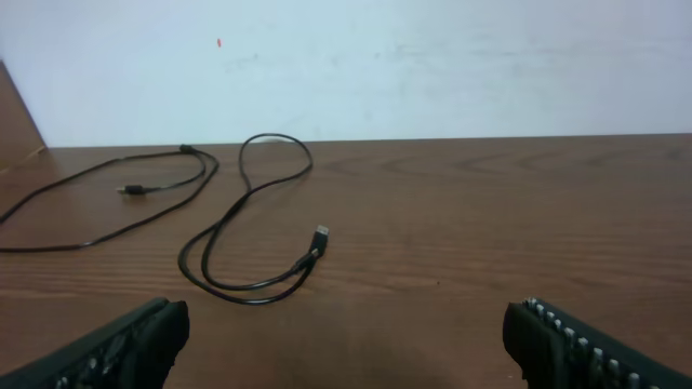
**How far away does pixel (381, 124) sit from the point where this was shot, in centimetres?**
60.1cm

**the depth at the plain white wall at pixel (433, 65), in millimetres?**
551mm

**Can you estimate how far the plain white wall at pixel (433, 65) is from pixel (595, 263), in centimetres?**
35.9cm

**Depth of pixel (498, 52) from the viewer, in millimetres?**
541mm

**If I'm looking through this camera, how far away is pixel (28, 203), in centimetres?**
46.6cm

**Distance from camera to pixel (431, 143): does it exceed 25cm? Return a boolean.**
true

